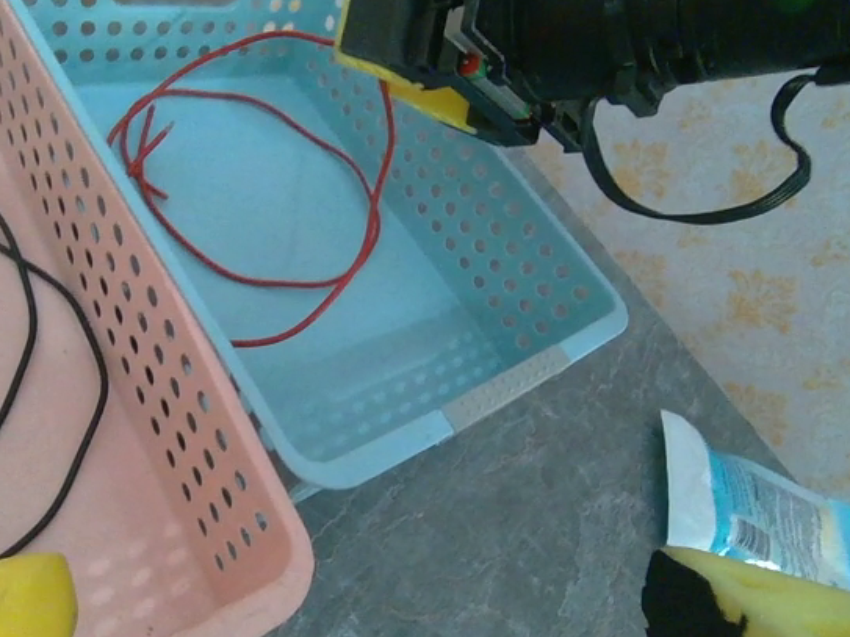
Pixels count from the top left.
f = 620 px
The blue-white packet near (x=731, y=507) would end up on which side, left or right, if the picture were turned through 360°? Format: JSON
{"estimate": "right"}
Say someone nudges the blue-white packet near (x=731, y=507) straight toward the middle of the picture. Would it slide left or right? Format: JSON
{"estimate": "left"}
